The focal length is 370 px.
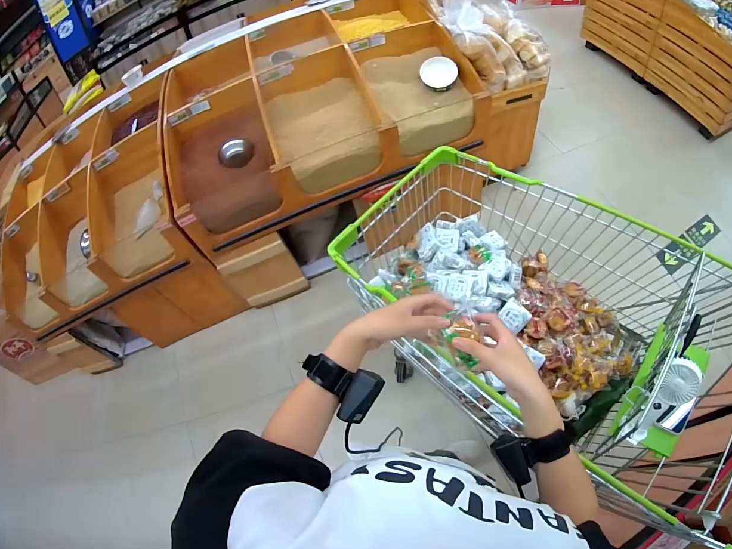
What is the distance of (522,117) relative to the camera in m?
1.382

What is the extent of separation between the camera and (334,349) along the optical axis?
44.7cm

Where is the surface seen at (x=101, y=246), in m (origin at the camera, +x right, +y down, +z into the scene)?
(-1.053, -0.063, 1.166)

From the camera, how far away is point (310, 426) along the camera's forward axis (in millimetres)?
413

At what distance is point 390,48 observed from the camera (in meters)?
1.265

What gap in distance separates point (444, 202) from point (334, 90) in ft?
2.656

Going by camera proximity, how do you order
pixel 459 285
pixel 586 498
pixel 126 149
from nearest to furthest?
1. pixel 586 498
2. pixel 459 285
3. pixel 126 149

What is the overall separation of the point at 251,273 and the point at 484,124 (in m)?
1.078

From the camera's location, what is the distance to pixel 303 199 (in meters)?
1.255

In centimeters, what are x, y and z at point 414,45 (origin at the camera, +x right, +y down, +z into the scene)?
(17.3, -93.9, 128.8)

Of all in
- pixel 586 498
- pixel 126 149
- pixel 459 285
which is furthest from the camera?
pixel 126 149

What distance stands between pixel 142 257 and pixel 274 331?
0.655m

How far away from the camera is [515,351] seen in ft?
1.314

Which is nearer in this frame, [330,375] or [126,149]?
[330,375]

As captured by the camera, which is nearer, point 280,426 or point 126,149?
point 280,426

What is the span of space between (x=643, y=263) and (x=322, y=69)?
4.160 ft

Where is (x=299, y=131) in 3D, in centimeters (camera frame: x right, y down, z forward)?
(-25.1, -49.8, 122.6)

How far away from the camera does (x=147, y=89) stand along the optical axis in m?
1.320

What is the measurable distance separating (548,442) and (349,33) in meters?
1.597

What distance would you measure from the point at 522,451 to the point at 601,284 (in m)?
0.621

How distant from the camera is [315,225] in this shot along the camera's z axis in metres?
1.636

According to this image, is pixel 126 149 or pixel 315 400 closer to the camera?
pixel 315 400

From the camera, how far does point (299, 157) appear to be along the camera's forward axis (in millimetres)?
1169
